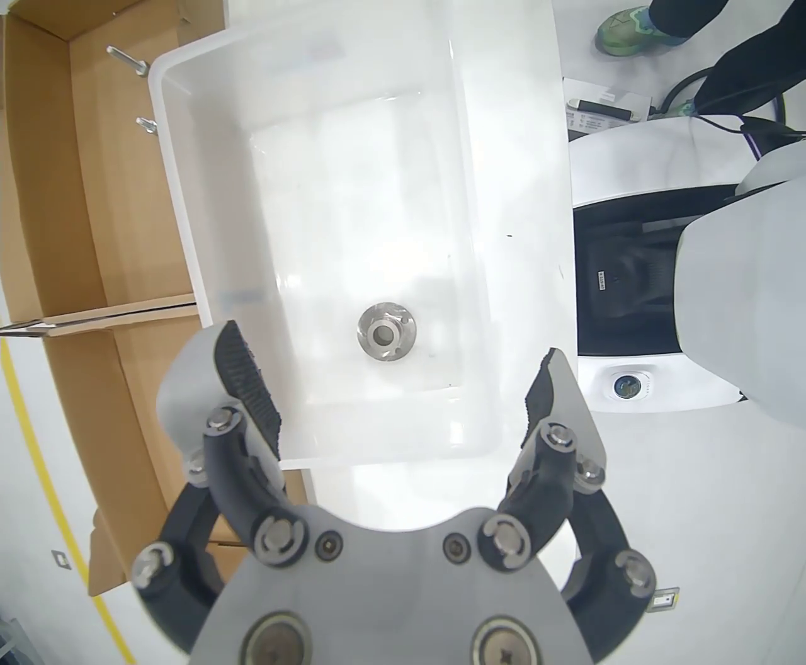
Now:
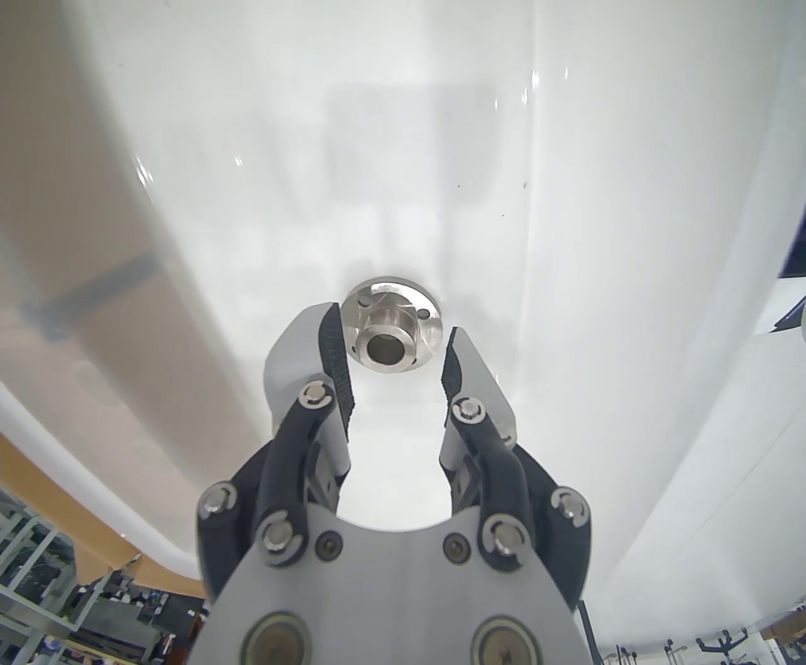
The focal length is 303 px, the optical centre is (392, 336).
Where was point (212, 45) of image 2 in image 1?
[315, 201]
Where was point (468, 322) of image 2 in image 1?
[431, 329]
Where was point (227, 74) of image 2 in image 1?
[320, 213]
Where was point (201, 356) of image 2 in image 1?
[277, 346]
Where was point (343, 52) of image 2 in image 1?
[369, 206]
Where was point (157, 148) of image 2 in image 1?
[280, 241]
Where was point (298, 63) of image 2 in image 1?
[350, 210]
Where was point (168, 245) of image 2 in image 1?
[274, 285]
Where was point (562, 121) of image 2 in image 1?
[461, 228]
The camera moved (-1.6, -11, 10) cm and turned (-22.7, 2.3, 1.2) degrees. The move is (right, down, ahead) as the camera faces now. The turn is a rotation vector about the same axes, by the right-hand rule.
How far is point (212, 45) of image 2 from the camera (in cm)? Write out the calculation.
Match in image 1: (315, 201)
Lens distortion: too large to triangulate
Estimated depth ≈ 10.5 cm
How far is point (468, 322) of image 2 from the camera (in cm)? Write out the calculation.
Match in image 1: (431, 329)
Lens distortion: small
Corrected for the turn = (431, 329) rotated by (22.7, -2.3, -1.2) degrees = (420, 200)
Parallax in y = 200 - 322 = -122 px
Pixels from centre = 200 - 336 = -136 px
Depth = (focal length · move down - pixels from centre · move ahead) / parallax = (303 · (-11) - (-136) · 10) / (-122) = (-3333 - (-1360)) / (-122) = -1973 / (-122) = 16.2 cm
